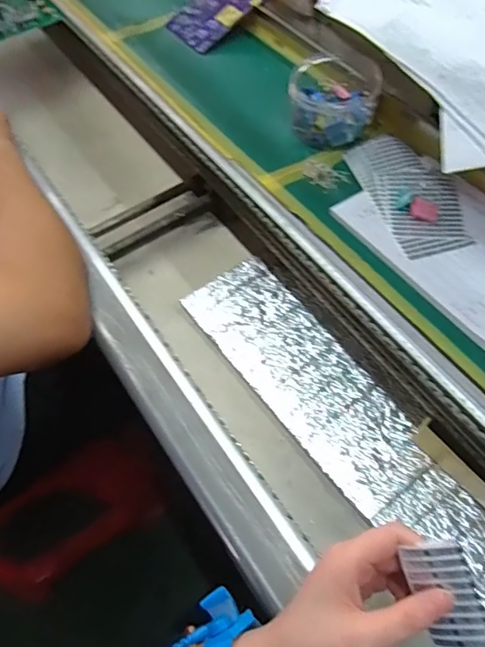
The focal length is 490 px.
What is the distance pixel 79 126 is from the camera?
82.0cm

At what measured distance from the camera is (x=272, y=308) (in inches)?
22.67

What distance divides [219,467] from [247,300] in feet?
0.83

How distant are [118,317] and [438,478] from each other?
340 millimetres

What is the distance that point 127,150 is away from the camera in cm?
75.8

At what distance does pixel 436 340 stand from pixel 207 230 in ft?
1.17

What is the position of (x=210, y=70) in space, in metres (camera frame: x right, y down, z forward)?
(-0.043, -0.345, 0.693)

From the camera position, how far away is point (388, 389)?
1.668ft

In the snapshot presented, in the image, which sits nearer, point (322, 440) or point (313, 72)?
point (322, 440)

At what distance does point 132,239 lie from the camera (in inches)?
24.41

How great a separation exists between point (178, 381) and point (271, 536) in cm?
14.6

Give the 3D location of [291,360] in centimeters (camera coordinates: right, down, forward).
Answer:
(5.4, 4.1, 53.6)

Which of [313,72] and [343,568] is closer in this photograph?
[343,568]

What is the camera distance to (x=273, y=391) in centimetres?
52.0

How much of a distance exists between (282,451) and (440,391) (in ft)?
0.55

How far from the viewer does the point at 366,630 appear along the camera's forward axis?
0.836ft

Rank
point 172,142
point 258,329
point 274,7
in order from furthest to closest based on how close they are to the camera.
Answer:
1. point 274,7
2. point 172,142
3. point 258,329

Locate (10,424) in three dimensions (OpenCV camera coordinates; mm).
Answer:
(-286, 126, 604)

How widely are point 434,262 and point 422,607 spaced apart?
308 millimetres

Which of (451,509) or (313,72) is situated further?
(313,72)

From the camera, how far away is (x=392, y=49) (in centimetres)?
46.6

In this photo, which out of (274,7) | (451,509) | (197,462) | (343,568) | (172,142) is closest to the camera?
(343,568)

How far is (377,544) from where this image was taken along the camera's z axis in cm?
27.2
